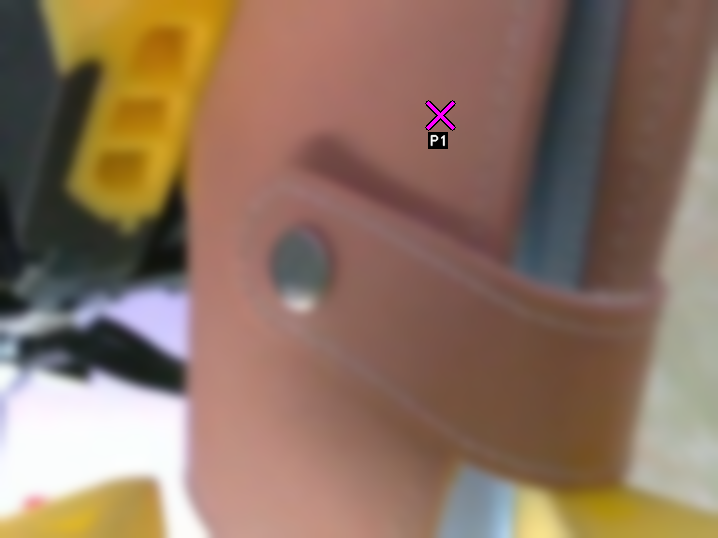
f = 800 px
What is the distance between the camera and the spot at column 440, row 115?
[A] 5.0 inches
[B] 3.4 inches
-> [B]
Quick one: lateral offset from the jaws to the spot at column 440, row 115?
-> Right 0.4 inches
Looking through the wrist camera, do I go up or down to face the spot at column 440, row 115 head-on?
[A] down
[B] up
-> [B]
